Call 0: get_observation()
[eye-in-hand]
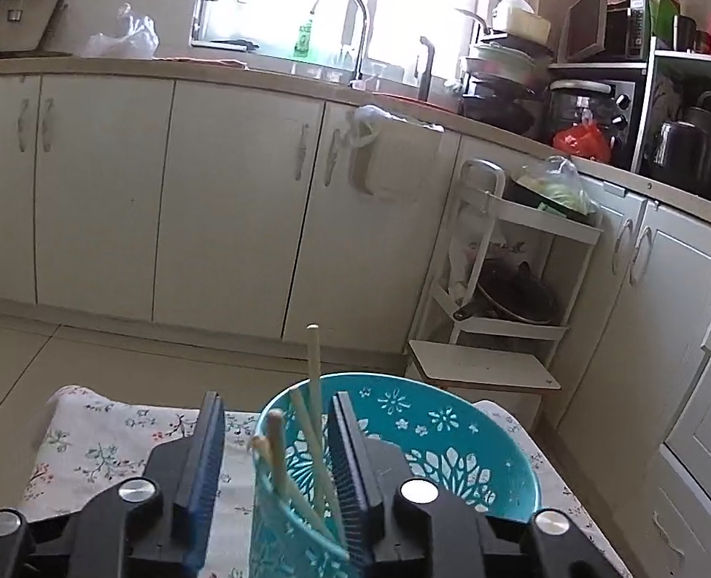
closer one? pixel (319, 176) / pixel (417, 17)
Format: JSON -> {"estimate": "pixel (319, 176)"}
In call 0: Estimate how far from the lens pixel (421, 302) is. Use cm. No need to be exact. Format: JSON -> {"estimate_cm": 130}
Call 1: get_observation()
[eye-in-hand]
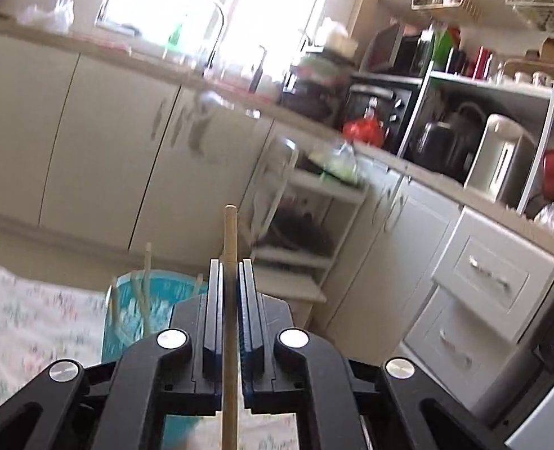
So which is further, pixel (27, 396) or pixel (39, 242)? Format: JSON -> {"estimate": "pixel (39, 242)"}
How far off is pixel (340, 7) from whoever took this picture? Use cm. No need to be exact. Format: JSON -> {"estimate_cm": 168}
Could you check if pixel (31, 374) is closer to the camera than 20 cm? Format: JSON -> {"estimate": false}
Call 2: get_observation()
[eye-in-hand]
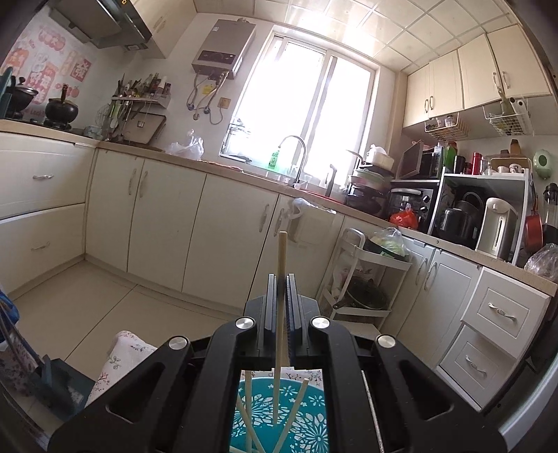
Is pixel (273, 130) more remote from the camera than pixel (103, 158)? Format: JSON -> {"estimate": true}
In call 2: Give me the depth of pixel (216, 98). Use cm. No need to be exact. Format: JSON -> {"estimate_cm": 140}
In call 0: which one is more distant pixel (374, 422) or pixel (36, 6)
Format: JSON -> {"estimate": "pixel (36, 6)"}
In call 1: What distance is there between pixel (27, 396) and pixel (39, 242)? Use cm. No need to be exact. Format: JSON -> {"estimate_cm": 139}
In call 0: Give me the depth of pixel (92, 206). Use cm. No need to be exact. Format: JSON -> {"estimate_cm": 101}
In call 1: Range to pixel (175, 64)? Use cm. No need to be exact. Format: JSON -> {"estimate_cm": 150}
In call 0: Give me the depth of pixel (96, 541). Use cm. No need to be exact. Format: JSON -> {"estimate_cm": 6}
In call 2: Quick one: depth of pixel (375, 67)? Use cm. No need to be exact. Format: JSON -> {"estimate_cm": 152}
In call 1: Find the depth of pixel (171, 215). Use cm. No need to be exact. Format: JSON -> {"estimate_cm": 128}
